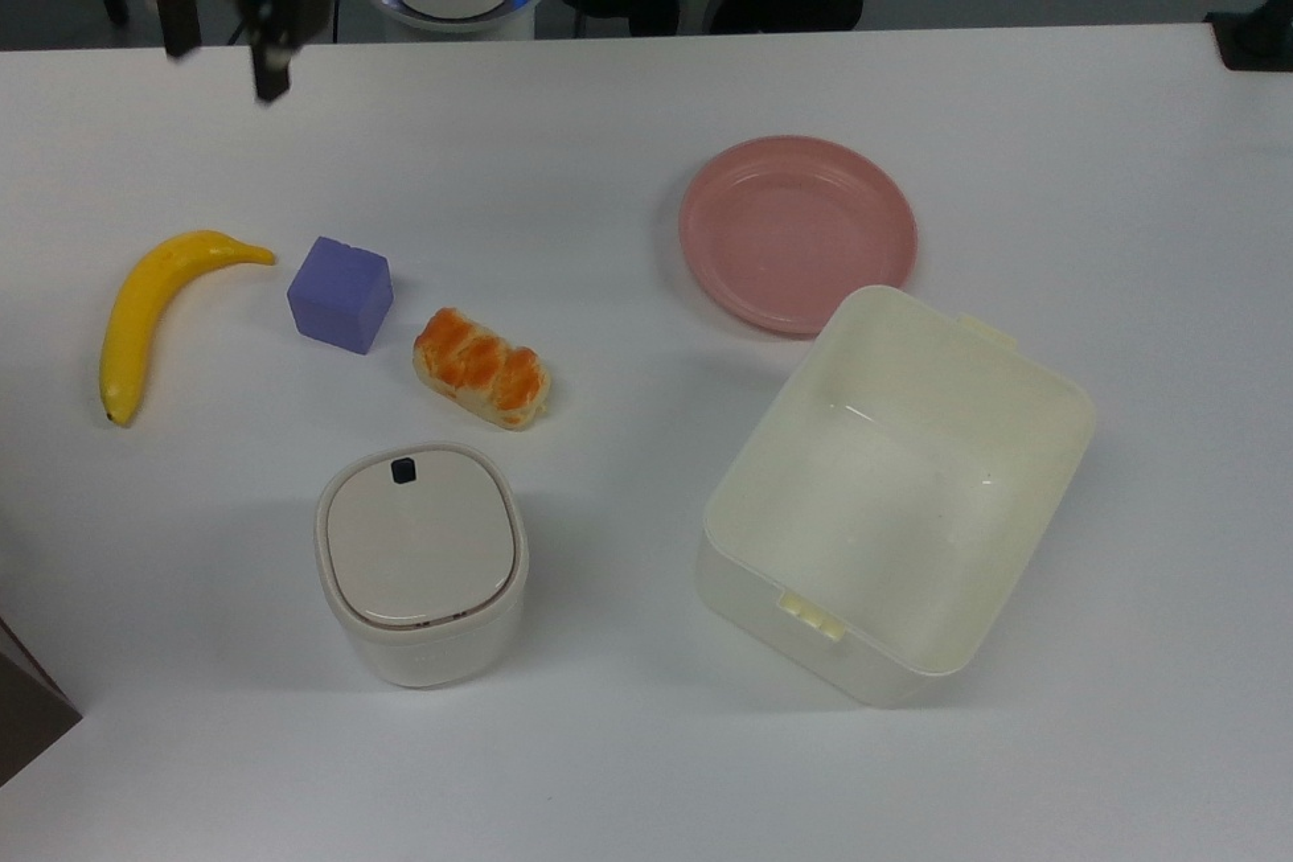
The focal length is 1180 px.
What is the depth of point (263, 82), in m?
0.62
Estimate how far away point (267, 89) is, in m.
0.63
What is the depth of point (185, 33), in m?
0.64
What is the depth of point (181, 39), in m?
0.64
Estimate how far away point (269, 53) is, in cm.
60.9
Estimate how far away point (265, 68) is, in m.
0.62
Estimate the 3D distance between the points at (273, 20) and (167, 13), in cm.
7.1
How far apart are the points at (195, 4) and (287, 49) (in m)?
0.09
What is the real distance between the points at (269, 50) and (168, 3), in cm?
6.6
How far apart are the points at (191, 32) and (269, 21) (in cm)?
7.7
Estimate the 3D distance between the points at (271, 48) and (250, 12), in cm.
2.1
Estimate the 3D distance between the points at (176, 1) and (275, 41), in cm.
7.7
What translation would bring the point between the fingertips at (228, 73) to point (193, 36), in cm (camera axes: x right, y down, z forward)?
-2.0, -2.1, 0.3
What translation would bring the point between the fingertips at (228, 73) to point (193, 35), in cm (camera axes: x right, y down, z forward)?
-1.9, -2.2, 0.2
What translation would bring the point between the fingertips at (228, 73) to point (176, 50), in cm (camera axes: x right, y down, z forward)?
-2.7, -1.1, -0.3
